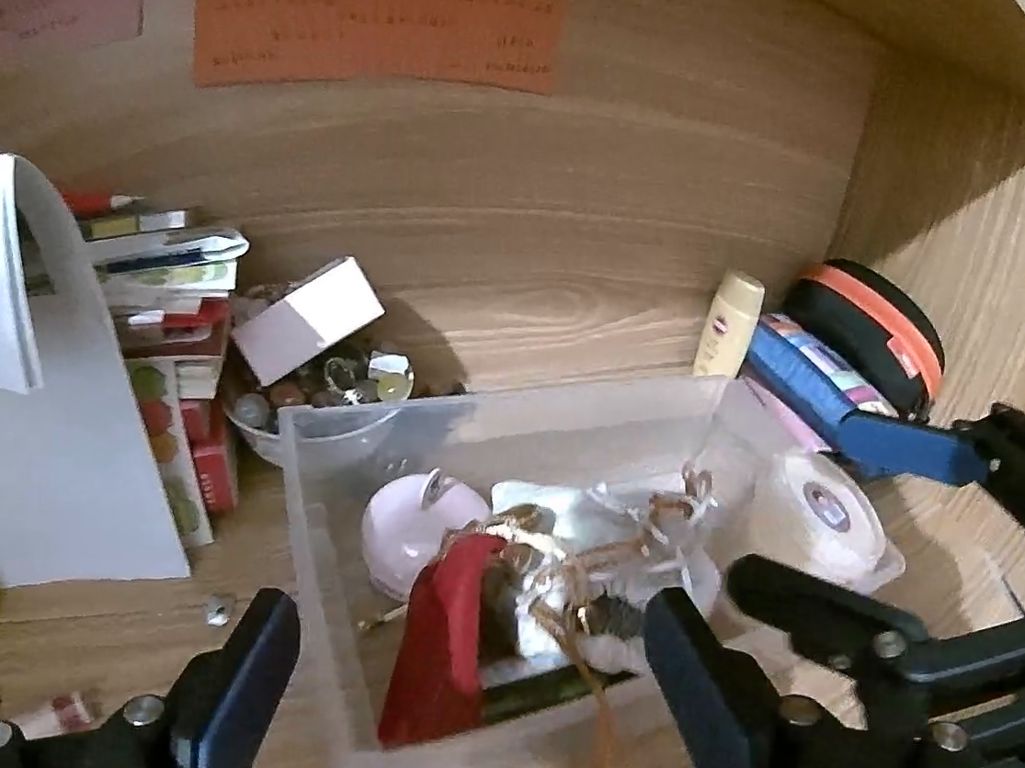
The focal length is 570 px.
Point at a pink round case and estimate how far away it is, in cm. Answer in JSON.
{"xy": [409, 517], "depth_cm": 24.4}
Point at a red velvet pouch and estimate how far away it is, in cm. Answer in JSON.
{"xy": [446, 646], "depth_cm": 15.9}
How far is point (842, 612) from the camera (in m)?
0.106
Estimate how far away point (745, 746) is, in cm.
6.6
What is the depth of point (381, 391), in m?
0.294
